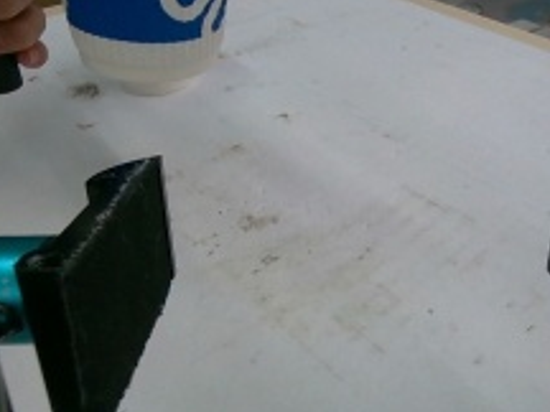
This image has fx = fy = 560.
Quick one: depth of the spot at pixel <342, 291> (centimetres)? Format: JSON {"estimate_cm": 26.1}
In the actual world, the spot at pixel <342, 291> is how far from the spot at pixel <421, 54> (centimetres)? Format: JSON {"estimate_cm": 28.3}
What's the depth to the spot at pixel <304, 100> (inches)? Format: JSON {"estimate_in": 16.1}
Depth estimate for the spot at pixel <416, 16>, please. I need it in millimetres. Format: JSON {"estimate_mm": 538}
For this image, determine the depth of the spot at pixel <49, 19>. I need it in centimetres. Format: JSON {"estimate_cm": 56.3}
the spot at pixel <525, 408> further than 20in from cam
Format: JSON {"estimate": false}
